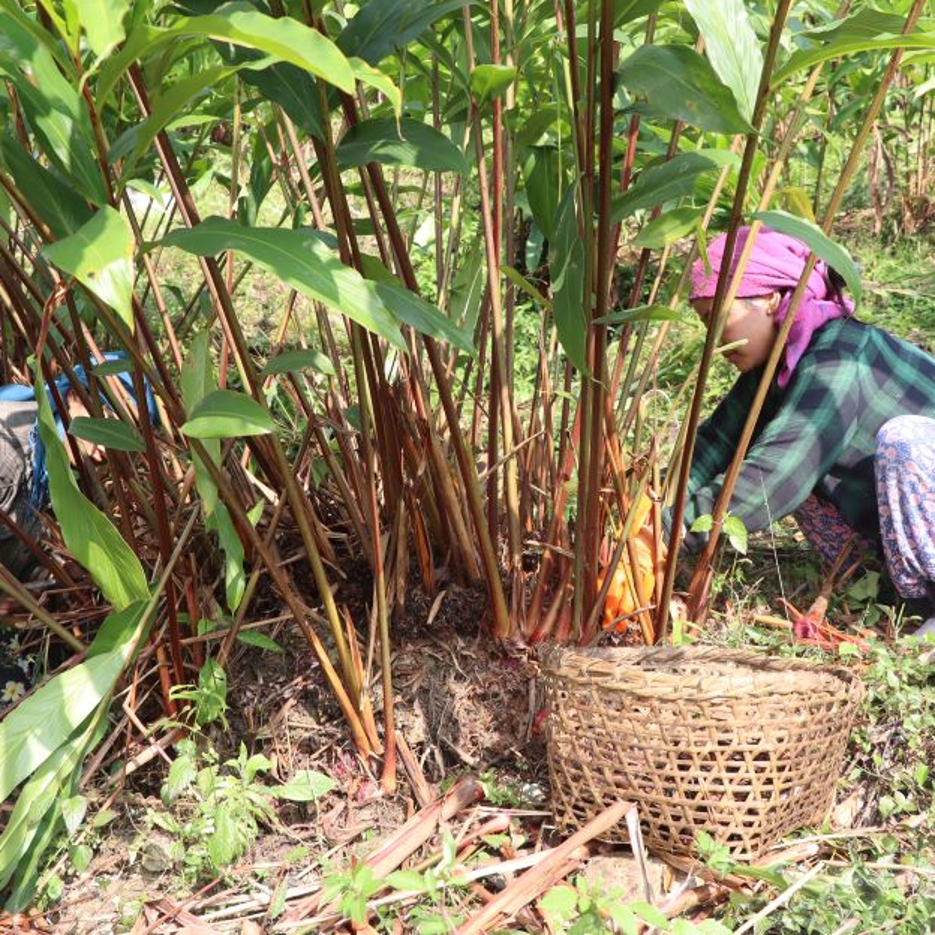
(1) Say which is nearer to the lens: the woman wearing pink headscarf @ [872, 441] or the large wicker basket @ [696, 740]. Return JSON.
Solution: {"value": "large wicker basket"}
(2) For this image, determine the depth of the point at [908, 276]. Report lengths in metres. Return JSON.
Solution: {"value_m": 4.33}
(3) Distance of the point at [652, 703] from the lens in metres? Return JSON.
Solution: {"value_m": 2.37}
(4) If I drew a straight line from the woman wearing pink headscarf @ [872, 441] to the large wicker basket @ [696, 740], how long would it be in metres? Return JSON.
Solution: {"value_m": 0.82}
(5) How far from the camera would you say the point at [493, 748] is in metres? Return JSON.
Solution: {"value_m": 2.73}
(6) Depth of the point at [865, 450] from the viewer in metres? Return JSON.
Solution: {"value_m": 2.95}
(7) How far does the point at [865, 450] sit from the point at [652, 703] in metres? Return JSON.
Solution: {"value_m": 0.82}
